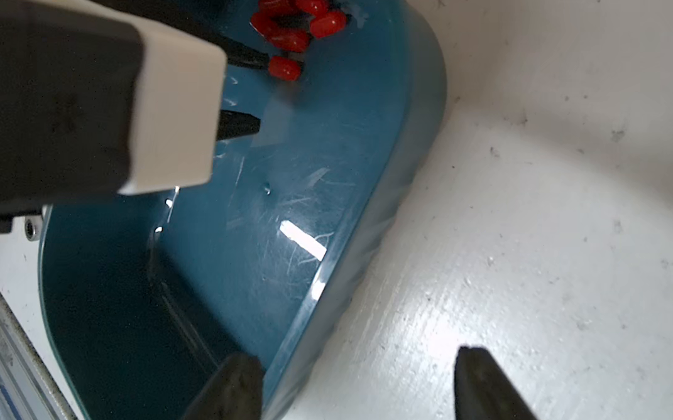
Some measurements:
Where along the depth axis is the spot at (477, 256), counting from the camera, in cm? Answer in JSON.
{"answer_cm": 17.0}
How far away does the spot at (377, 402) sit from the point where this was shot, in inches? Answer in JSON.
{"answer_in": 8.1}
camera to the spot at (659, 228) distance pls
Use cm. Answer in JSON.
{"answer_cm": 13.6}
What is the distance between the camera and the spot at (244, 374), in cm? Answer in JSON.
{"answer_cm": 9.6}
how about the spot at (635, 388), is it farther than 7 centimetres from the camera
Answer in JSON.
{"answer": true}
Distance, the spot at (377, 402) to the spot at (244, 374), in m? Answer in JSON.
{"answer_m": 0.126}
